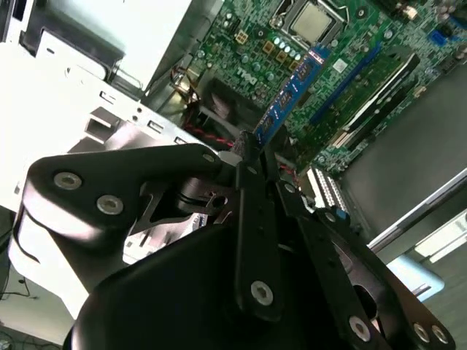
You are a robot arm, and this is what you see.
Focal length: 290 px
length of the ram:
5.6 cm
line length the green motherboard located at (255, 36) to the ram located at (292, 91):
20.1 cm
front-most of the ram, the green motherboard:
the ram
